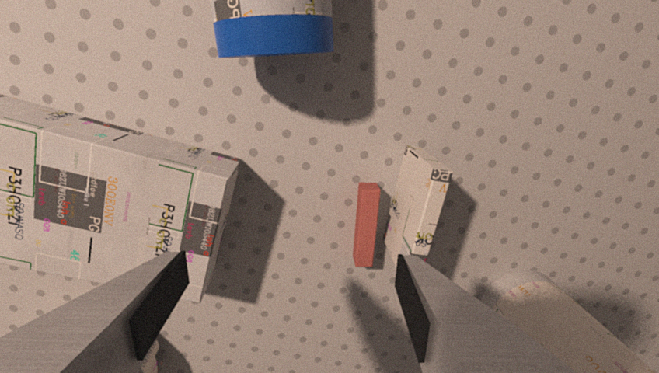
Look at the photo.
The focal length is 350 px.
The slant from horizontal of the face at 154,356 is 90 deg.
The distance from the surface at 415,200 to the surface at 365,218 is 0.040 m.
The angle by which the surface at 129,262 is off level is 0 deg.
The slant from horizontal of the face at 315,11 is 44 deg.
